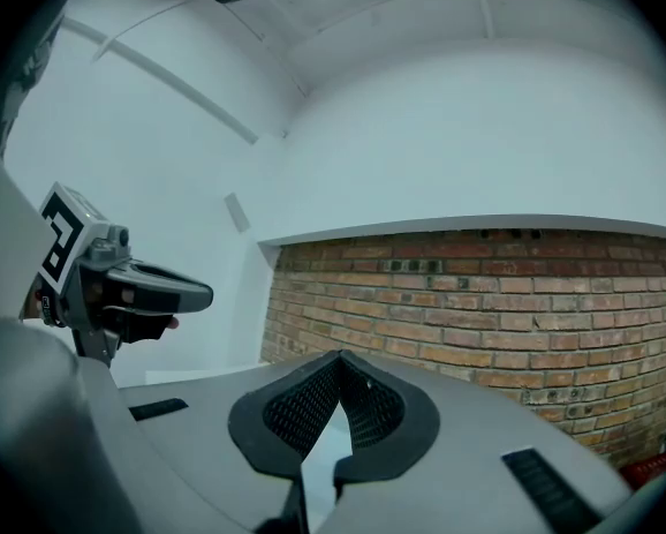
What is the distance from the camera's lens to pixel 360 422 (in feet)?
0.259

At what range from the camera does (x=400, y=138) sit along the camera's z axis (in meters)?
0.579

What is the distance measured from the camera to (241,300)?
2.850 ft

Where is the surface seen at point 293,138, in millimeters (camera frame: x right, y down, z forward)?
(-296, -933, 1091)

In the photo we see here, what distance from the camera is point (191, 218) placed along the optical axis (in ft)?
2.490

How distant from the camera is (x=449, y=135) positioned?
1.519ft

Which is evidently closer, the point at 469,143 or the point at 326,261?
the point at 469,143

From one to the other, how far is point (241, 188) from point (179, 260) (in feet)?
1.785

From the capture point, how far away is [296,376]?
0.255 ft

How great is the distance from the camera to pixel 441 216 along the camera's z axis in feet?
1.434

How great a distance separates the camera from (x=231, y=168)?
35.53 inches

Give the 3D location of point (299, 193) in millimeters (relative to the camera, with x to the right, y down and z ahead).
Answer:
(-174, -376, 841)

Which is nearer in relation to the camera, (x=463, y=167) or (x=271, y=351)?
(x=463, y=167)

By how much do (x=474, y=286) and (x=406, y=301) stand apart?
0.761 feet

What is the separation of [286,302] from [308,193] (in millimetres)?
572

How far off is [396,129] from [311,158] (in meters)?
0.473

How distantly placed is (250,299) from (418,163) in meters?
1.010

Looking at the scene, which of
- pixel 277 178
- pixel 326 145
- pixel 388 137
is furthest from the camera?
pixel 277 178

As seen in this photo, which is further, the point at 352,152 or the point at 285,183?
the point at 285,183

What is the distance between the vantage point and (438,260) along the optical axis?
0.545m

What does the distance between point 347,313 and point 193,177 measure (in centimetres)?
106.8

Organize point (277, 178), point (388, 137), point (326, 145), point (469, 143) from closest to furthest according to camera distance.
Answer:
point (469, 143)
point (388, 137)
point (326, 145)
point (277, 178)

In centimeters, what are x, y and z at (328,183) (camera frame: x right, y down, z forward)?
(-1.9, -37.1, 73.3)
